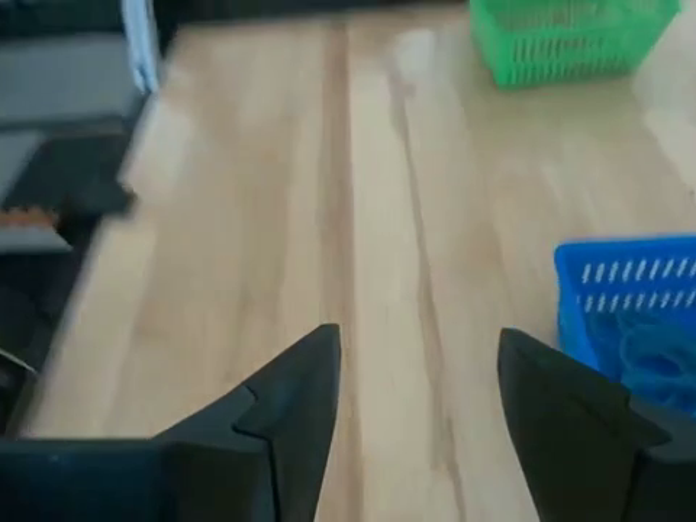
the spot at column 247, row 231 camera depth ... 33 cm
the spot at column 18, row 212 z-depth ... 37 cm
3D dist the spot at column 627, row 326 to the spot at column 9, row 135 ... 51 cm
